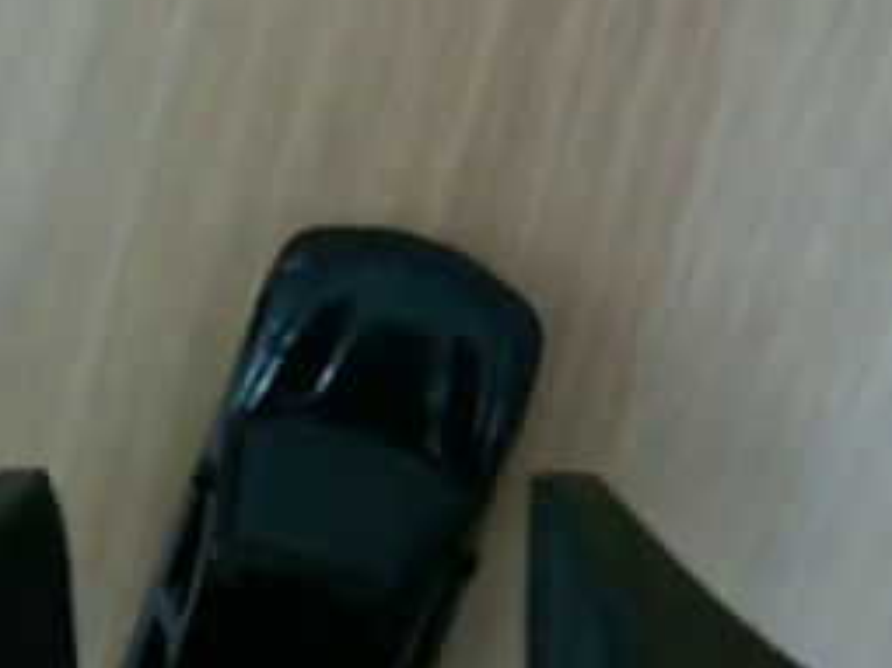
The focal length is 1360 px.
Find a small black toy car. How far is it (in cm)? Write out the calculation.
Location: (316, 564)
Edge pixels: (169, 541), (443, 646)
Span in pixels = √((443 − 169)² + (646 − 541)²) = 293 px
True span ≈ 2.7 cm
Distance = focal length × true span ÷ span in pixels = 1360 × 2.7 ÷ 293 = 12.5 cm
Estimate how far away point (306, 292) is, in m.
0.127
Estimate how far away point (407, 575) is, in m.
0.121
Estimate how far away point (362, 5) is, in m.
0.140
